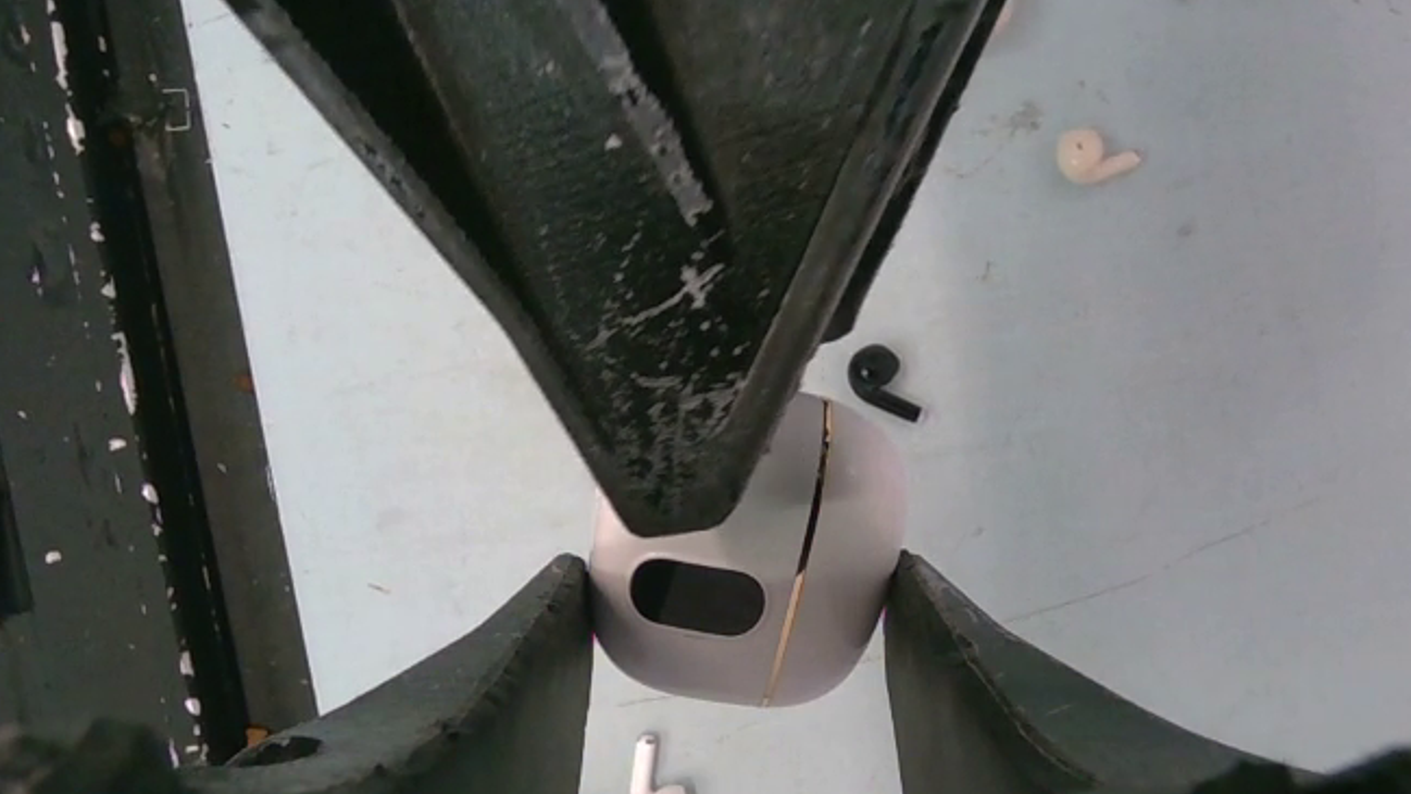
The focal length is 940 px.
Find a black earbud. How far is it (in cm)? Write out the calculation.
Position in the image: (872, 364)
Edge pixels: (864, 349), (894, 415)
Size in pixels = √((894 − 864)² + (415 − 349)²) = 72 px
Physical size ≈ 2.4 cm
Distance from the camera = focal length × physical size ÷ size in pixels = 940 × 2.4 ÷ 72 = 31.3 cm
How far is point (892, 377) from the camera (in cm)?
31.2
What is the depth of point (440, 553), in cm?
29.9
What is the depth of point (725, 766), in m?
0.314
